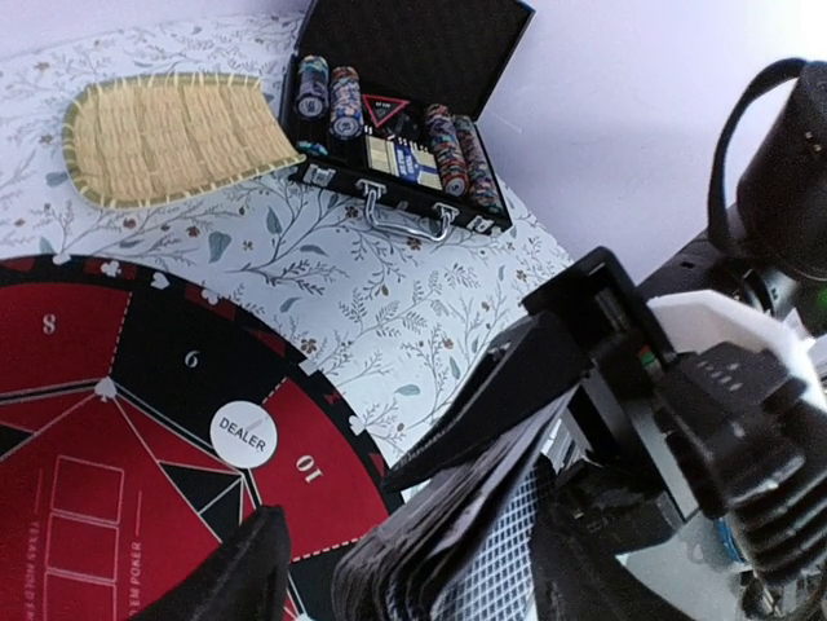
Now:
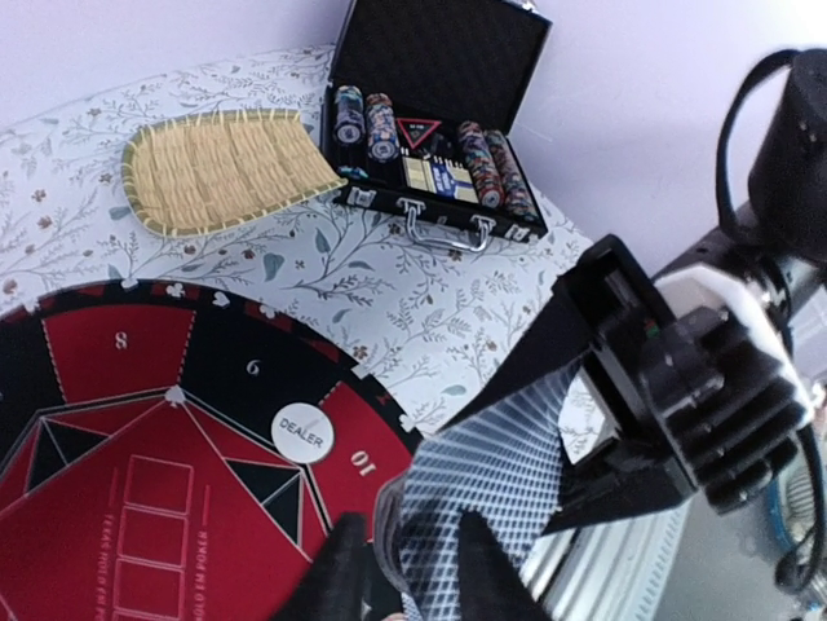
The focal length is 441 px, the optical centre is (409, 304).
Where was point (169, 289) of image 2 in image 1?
[105, 267]
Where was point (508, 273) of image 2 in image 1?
[468, 266]
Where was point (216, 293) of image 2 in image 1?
[155, 273]
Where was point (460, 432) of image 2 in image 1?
moved
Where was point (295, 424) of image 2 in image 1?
[236, 425]
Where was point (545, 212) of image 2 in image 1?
[509, 205]
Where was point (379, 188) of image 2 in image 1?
[338, 167]
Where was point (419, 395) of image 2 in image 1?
[370, 394]
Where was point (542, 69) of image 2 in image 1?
[518, 57]
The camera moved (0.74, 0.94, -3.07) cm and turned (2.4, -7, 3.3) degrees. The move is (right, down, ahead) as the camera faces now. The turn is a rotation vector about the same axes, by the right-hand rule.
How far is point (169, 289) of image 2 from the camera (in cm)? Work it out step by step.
In image 1: (105, 267)
Lens distortion: too large to triangulate
Depth ≈ 33.3 cm
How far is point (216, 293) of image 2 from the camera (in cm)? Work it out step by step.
In image 1: (155, 273)
Lens distortion: too large to triangulate
Depth ≈ 35.0 cm
